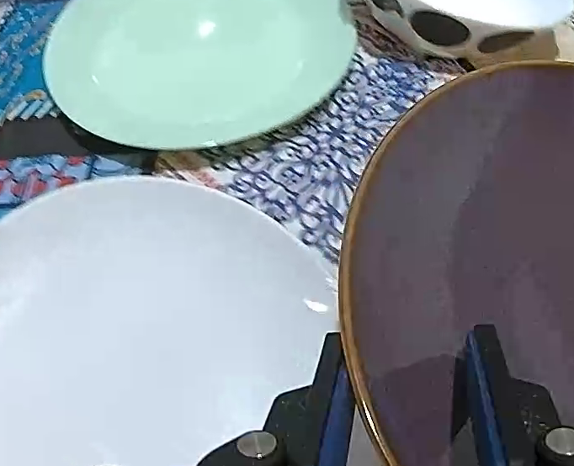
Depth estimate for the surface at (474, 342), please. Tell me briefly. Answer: Somewhere near 0.105m.
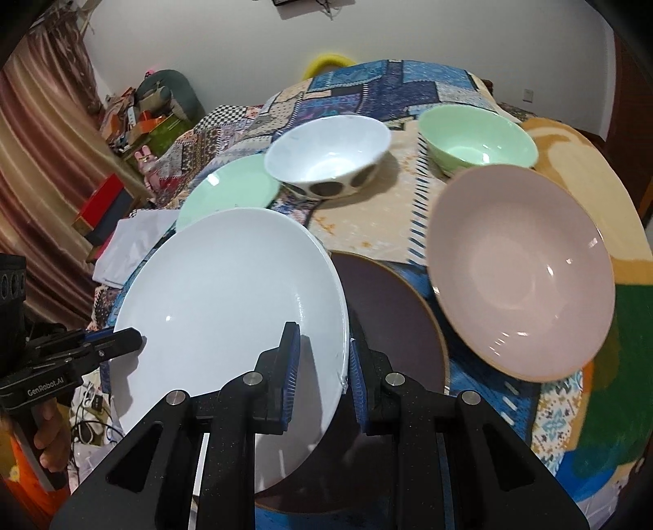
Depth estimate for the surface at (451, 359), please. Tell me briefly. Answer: Somewhere near 0.138m.
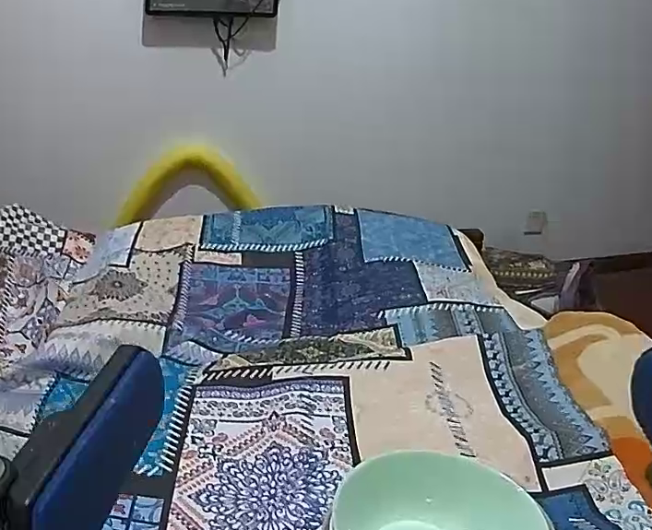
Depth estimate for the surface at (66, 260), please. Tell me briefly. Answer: Somewhere near 1.054m.
